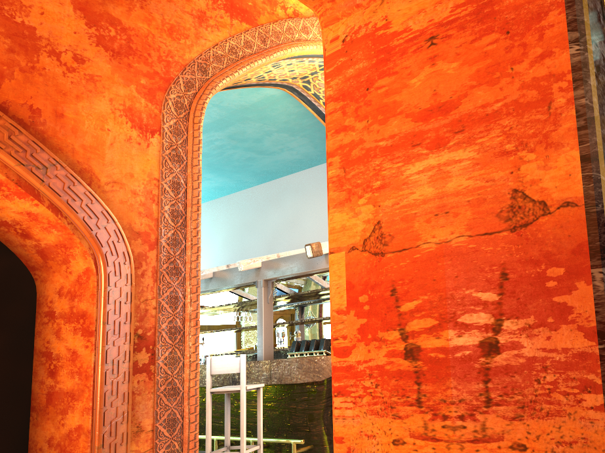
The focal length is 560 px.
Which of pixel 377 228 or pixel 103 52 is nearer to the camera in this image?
pixel 377 228

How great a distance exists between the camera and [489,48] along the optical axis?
1874 millimetres

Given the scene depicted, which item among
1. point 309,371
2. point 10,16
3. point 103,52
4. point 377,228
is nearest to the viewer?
point 377,228

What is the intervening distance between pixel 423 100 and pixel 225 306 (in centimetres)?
873

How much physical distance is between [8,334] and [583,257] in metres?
3.93

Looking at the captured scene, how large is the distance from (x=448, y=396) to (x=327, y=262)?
5.37 metres

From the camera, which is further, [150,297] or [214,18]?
[214,18]

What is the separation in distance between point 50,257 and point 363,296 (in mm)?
2747

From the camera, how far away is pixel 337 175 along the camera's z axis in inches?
91.5

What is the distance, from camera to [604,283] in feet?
4.81

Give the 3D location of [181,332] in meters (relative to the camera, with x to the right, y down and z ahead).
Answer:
(-0.80, 0.74, 4.16)

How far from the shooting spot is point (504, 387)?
5.39 ft

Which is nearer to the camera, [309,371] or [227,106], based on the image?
[309,371]

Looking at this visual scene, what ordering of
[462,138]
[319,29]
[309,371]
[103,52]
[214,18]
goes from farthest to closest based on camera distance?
[309,371] > [319,29] > [214,18] > [103,52] > [462,138]

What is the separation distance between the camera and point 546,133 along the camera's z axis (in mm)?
1667

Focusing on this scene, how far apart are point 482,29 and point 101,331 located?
2944 mm

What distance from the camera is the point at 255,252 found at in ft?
34.9

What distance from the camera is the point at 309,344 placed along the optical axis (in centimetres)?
725

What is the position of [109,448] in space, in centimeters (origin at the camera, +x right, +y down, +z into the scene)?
(-112, 136, 368)

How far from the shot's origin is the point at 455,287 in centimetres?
183

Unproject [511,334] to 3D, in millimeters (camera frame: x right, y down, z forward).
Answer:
(654, 340, 1651)

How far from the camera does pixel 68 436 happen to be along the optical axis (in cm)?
383

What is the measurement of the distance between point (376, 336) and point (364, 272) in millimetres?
251
